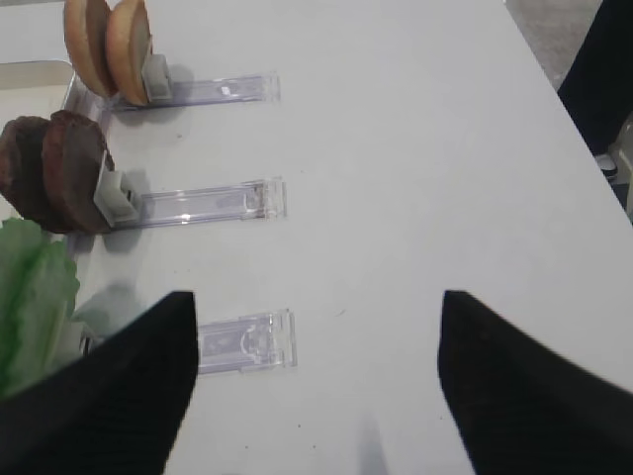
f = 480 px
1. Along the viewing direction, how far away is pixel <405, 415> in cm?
30.1
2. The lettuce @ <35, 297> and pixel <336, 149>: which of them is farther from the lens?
pixel <336, 149>
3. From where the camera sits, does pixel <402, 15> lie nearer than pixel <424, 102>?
nope
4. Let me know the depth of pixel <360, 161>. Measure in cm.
43.1
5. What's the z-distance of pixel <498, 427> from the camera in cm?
8.9
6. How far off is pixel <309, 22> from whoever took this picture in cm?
56.7
